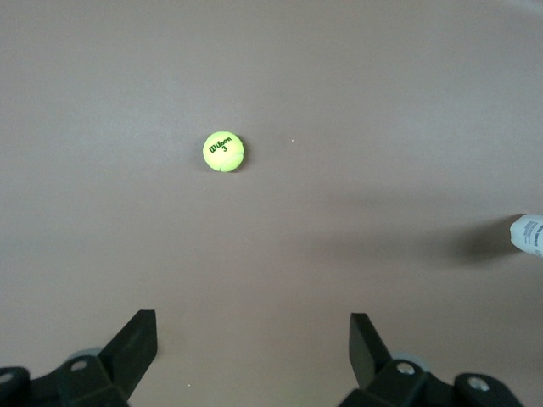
In the gripper frame, what's the up/down move from the current aim to the yellow-green tennis ball in inches?
5.0 inches up
Give the horizontal offset in the image from the fingertips to the yellow-green tennis ball. Measure in inches.
2.9 inches left
What's the approach distance from the fingertips to the yellow-green tennis ball in inches?
15.3 inches
